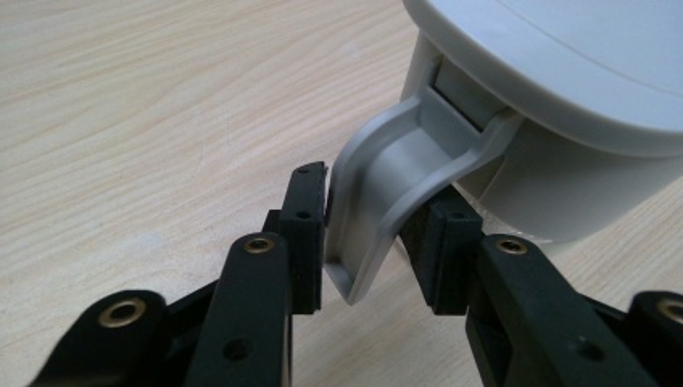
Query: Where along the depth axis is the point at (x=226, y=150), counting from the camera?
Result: 19.0 centimeters
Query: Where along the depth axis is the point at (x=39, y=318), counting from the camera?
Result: 14.2 centimeters
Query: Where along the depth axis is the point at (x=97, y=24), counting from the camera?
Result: 24.3 centimeters
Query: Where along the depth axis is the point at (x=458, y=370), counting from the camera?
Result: 13.8 centimeters
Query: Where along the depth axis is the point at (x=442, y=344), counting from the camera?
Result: 14.2 centimeters
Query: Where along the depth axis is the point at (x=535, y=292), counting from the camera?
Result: 6.2 centimeters
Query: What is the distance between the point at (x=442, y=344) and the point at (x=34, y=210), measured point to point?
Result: 19.8 centimeters
